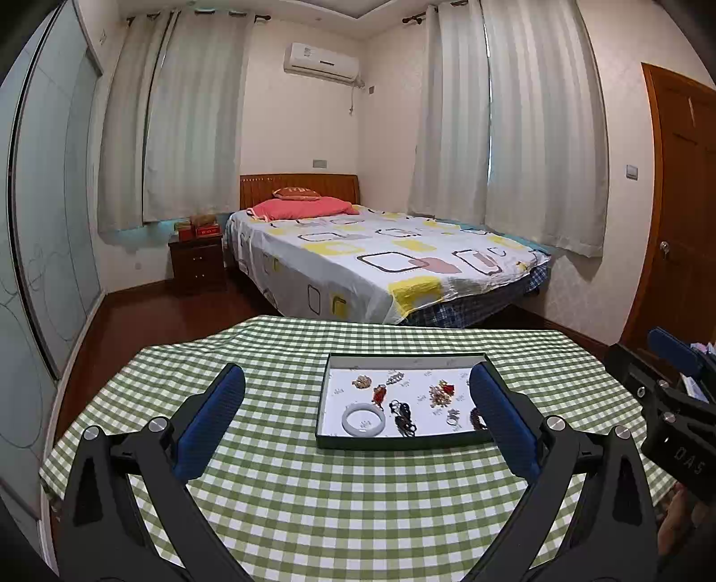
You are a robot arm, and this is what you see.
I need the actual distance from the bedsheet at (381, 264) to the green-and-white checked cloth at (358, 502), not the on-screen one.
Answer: 0.79 m
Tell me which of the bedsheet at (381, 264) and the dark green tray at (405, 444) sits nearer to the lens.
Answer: the dark green tray
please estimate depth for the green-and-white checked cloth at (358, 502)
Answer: 0.27 m
